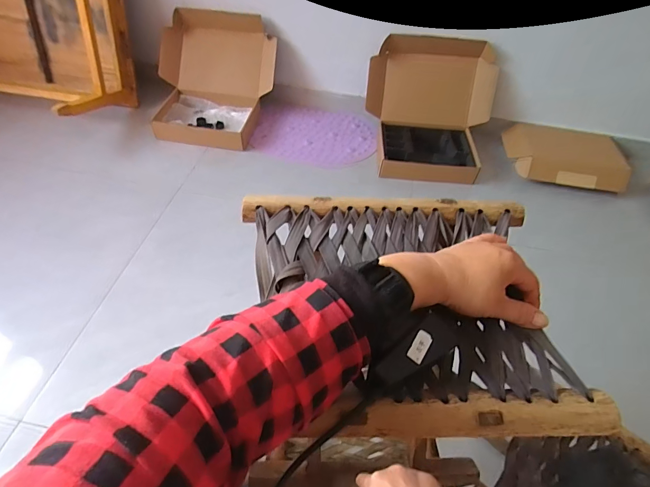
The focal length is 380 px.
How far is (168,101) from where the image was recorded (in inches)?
62.08

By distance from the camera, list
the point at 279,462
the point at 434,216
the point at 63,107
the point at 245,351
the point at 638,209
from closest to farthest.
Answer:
the point at 245,351 → the point at 434,216 → the point at 279,462 → the point at 63,107 → the point at 638,209

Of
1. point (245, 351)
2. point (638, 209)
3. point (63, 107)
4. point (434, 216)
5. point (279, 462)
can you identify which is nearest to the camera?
point (245, 351)

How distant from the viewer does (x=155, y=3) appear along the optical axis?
59.61 inches

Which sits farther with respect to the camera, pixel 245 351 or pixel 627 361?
pixel 627 361

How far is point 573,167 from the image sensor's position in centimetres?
150.9

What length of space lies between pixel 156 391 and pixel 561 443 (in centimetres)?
63.4

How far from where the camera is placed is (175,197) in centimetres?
124.4

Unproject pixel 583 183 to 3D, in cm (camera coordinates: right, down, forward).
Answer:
(104.6, -24.3, 154.0)

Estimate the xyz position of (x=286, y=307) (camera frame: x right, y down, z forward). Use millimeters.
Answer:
(-27, 44, 261)

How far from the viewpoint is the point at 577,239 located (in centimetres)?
158.2

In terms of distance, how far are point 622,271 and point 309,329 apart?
1.626m

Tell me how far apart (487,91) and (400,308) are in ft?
5.026

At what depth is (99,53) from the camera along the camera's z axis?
4.813ft

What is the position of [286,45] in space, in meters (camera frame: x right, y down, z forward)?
(-0.159, -0.811, 1.560)

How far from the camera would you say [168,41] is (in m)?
1.579

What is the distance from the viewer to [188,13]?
1.528m

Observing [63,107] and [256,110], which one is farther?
[256,110]

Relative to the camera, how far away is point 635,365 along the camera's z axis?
52.07 inches

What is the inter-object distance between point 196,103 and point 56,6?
606 mm

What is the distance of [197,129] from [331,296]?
4.603ft

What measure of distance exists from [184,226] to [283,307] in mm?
980
